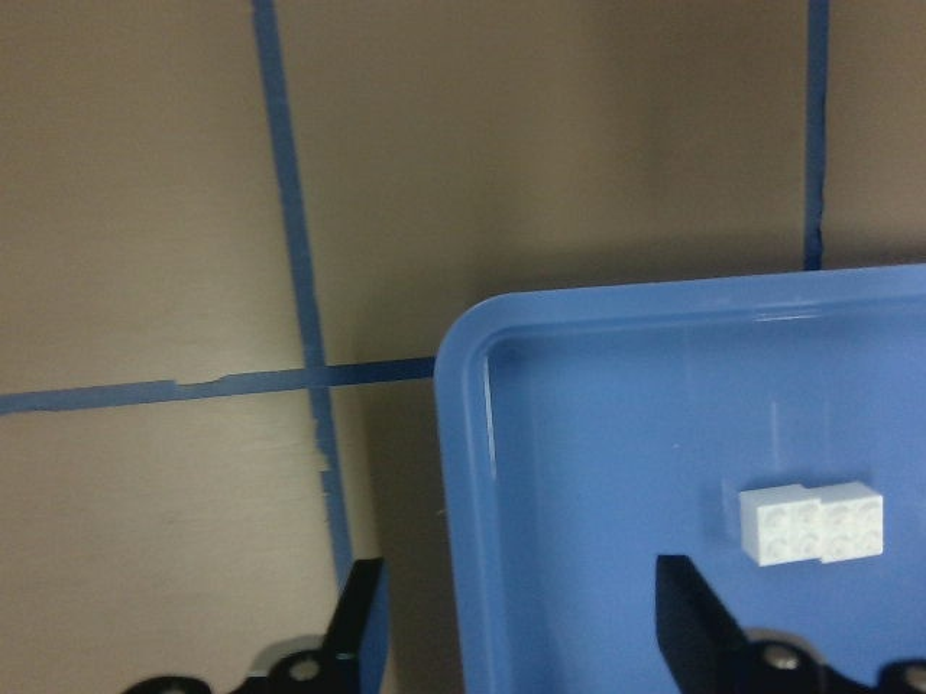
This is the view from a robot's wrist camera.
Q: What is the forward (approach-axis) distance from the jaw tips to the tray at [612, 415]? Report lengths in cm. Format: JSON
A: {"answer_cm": 17.1}
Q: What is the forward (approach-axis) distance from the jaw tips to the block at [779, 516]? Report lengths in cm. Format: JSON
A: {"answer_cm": 16.1}
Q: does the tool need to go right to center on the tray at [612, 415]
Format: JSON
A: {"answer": true}
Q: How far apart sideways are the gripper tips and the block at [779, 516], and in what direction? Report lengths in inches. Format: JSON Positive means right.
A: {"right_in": 5.4}
